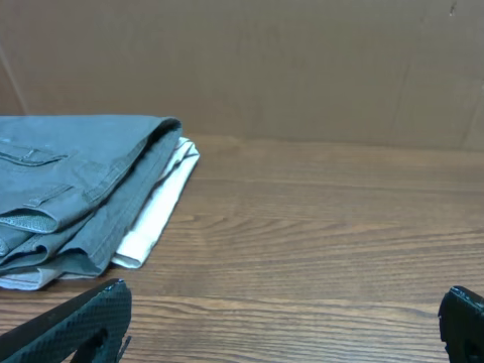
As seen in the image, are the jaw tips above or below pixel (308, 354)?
above
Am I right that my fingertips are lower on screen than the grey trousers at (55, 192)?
yes
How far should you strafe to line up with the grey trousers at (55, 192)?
left by 8 in
